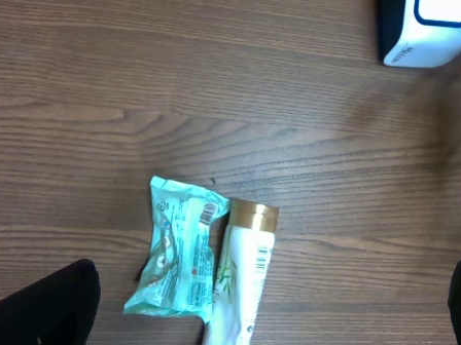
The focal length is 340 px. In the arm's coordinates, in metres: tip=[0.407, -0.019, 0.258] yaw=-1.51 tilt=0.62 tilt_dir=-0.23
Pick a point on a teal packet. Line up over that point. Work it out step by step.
Teal packet: pixel (172, 294)
Going straight down, the gripper lands at: (216, 226)
Error right in the image ≈ -0.039 m
Error up in the image ≈ -0.060 m
Image right, in the arm's axes = (cos(yaw), sin(yaw)) = (cos(-1.51), sin(-1.51)) = (0.061, -0.998)
Image up, in the arm's axes = (-sin(yaw), cos(yaw)) = (0.998, 0.061)
Move = error right · image right + error up · image up = -0.039 · (0.061, -0.998) + (-0.060) · (0.998, 0.061) = (-0.062, 0.035) m
New position = tip + move = (0.407, -0.019) + (-0.062, 0.035) = (0.345, 0.016) m
Length of the move = √((-0.062)² + 0.035²) = 0.071 m
Already lined up (within 0.02 m)? 0.071 ≥ 0.02, so no
